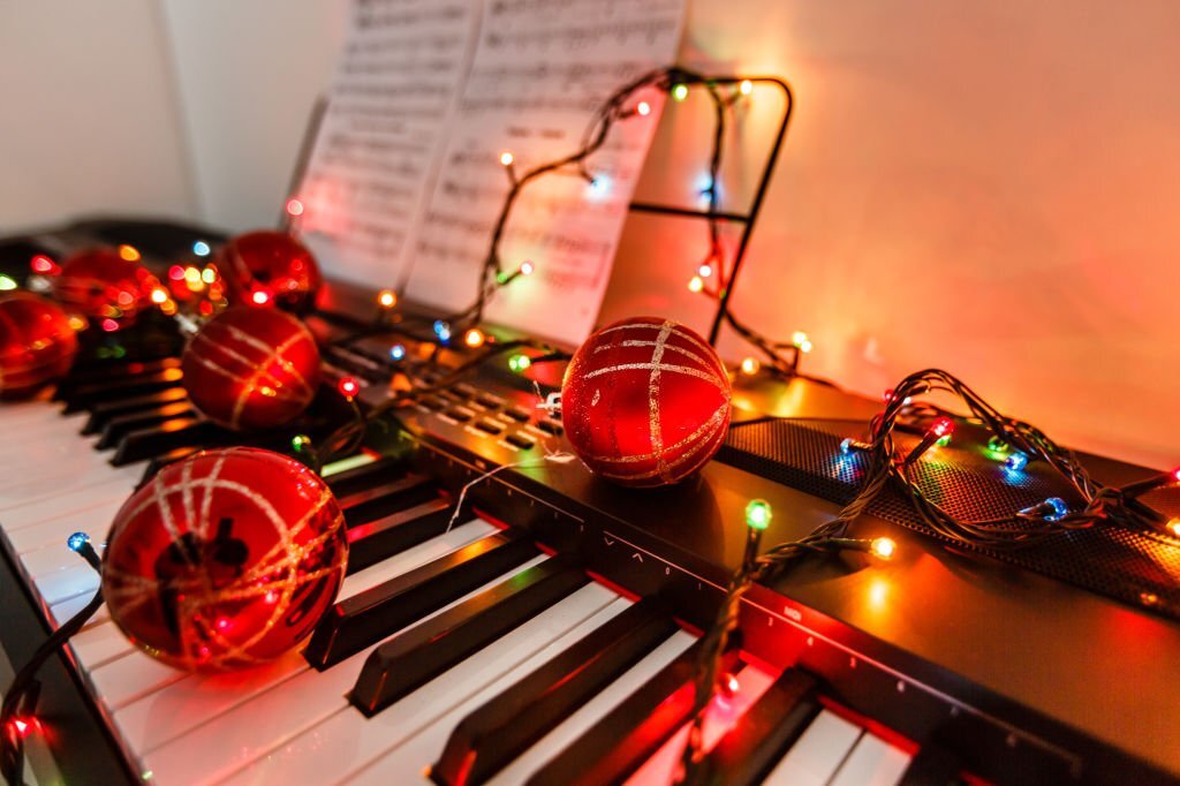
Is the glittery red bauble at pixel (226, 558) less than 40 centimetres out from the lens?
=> yes
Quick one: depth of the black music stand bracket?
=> 36.1 centimetres.
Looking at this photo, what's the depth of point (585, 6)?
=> Depth: 41.0 centimetres.
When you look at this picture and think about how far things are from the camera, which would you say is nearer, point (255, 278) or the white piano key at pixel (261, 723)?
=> Should be the white piano key at pixel (261, 723).
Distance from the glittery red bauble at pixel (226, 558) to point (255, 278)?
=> Around 24.2 centimetres.
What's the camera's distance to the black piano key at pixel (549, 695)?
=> It's about 20.5 centimetres away.
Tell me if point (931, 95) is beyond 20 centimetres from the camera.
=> yes
